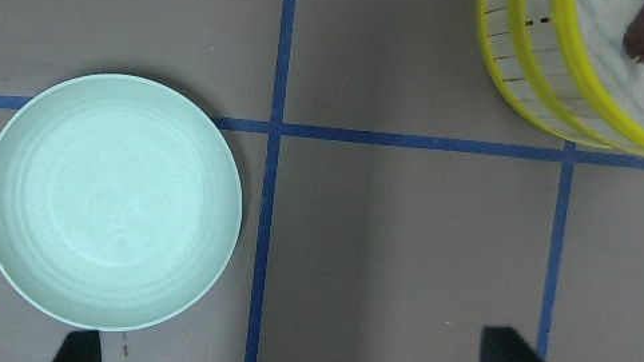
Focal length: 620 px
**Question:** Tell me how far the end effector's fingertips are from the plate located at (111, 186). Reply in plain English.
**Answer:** I'd put it at 0.359 m.

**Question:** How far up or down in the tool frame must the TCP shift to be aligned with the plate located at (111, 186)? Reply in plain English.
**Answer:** It's 0.031 m down.

